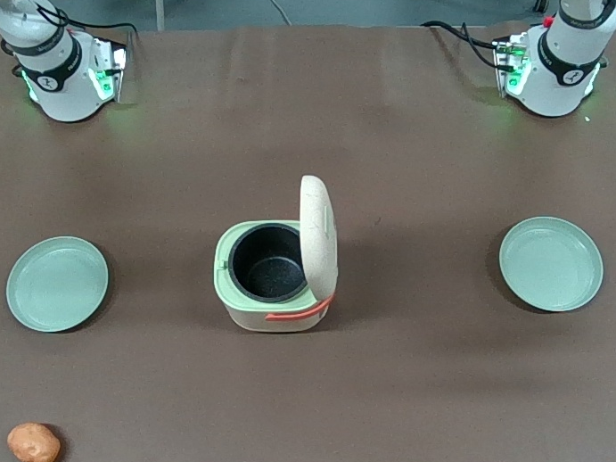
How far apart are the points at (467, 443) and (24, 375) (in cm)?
82.0
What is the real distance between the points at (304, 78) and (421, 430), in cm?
79.7
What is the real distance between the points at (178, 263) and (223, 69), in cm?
48.5
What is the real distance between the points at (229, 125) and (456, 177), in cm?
50.0
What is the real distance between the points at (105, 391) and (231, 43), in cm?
83.0
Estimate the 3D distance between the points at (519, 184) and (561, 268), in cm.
19.9
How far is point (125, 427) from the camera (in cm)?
105.9
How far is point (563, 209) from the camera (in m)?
1.19
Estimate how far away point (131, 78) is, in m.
1.34
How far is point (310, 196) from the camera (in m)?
0.81
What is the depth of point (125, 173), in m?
1.25
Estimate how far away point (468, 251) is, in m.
1.17
